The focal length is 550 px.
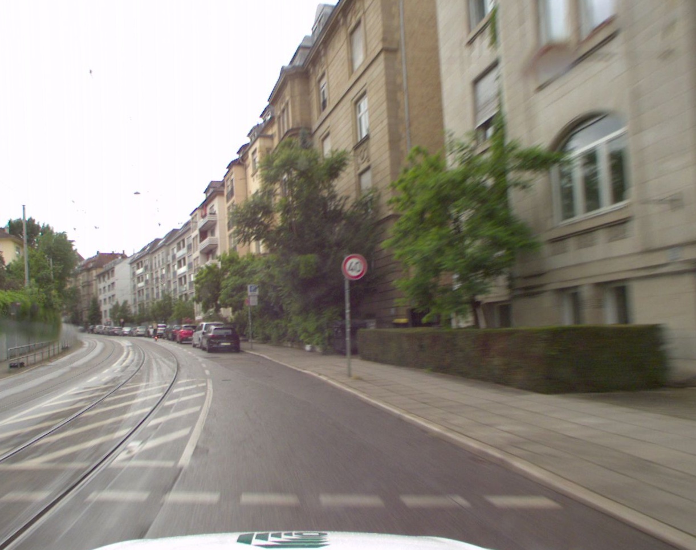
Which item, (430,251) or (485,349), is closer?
(485,349)

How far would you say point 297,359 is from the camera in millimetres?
23280

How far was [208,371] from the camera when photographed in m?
18.6

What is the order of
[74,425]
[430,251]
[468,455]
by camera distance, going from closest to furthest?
[468,455], [74,425], [430,251]

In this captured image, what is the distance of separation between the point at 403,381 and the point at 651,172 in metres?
6.29

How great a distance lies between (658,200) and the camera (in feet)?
35.9

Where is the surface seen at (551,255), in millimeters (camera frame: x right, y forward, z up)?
(4584, 13676, 388)

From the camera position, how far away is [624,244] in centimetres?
1166

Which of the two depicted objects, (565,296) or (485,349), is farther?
(565,296)

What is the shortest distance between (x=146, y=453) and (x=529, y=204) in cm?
1119

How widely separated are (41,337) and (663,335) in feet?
144

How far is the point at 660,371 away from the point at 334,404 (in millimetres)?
5416

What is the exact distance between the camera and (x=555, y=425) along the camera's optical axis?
24.5 feet

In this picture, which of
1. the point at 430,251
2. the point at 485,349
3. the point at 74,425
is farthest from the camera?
the point at 430,251

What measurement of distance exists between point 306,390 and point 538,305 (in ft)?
19.4

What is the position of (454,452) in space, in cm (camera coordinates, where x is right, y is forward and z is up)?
(118, 642, -202)

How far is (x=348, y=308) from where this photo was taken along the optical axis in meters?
24.9

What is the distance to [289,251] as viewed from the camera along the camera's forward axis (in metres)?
24.6

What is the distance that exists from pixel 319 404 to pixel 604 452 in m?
5.63

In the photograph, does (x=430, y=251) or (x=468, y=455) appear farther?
(x=430, y=251)

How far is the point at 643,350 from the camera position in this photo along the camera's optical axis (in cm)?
971

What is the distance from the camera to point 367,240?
82.4ft

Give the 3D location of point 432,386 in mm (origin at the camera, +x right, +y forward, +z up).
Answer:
(1707, 11895, -2351)
